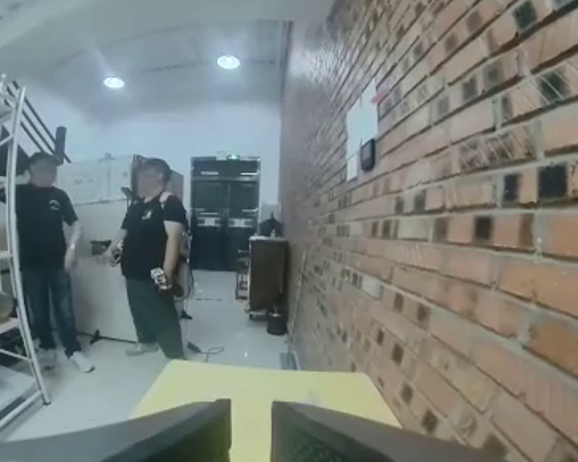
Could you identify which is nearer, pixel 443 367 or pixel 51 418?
pixel 443 367

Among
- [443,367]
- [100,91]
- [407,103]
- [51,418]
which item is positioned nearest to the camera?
[443,367]

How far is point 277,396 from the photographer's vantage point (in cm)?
49.9

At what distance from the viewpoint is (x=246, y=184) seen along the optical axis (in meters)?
5.750

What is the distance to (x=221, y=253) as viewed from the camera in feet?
18.430

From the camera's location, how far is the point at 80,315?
1.767 meters

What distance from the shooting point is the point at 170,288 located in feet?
4.970

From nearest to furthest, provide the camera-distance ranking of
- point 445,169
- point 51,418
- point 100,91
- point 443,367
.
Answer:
point 443,367, point 445,169, point 51,418, point 100,91

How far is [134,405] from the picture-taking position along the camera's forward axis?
106.3 cm

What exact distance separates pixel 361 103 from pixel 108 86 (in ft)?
22.514

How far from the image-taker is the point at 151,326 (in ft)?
5.108

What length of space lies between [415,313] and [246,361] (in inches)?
69.99

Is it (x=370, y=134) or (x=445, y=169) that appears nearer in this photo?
(x=445, y=169)

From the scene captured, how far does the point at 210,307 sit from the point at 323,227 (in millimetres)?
2416

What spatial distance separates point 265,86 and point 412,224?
628.4cm

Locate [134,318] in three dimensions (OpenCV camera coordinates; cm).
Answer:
(-128.0, 68.5, 164.3)

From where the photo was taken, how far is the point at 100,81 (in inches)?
182.53

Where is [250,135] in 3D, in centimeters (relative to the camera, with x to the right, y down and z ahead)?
(-87.6, -229.1, 569.8)

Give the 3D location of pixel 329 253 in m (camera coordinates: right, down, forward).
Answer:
(0.206, 0.109, 1.222)

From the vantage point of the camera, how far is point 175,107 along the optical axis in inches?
209.22

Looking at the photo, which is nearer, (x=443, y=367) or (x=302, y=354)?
(x=443, y=367)

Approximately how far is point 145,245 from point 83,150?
4845mm

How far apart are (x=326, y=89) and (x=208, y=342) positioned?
2316 mm
